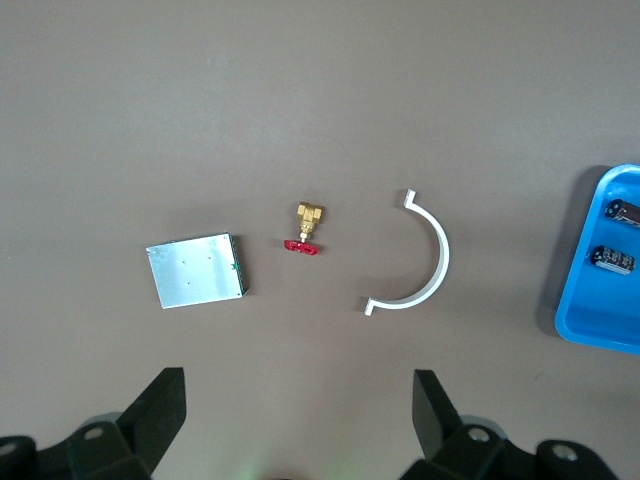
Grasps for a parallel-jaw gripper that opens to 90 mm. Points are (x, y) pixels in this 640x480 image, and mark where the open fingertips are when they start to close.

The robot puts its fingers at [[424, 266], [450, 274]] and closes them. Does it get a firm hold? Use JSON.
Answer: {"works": true}

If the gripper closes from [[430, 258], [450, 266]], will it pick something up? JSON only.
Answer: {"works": true}

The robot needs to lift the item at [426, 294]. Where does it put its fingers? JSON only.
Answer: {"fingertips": [[428, 265], [448, 272]]}

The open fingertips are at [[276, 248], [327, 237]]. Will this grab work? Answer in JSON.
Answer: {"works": true}

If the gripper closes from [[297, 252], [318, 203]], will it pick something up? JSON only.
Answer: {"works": true}

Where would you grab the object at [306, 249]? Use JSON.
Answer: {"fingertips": [[294, 225], [322, 230]]}

